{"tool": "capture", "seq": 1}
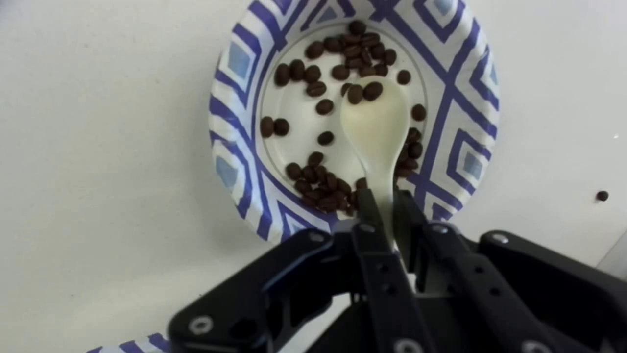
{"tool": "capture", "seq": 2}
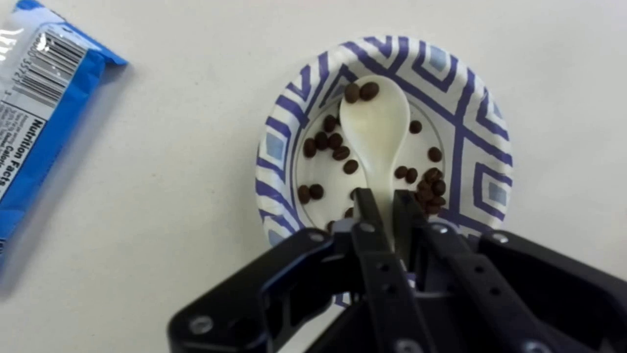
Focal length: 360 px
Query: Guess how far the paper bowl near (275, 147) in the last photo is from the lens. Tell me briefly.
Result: It's 18.3 cm away.
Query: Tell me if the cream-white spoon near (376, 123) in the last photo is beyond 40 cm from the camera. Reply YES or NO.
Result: NO.
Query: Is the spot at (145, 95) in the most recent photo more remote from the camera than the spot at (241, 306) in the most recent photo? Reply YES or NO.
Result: YES.
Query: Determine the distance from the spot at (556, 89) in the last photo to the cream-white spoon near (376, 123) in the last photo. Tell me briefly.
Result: The distance is about 16.1 cm.
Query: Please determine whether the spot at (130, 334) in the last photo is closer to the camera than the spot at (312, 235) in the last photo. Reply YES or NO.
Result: NO.
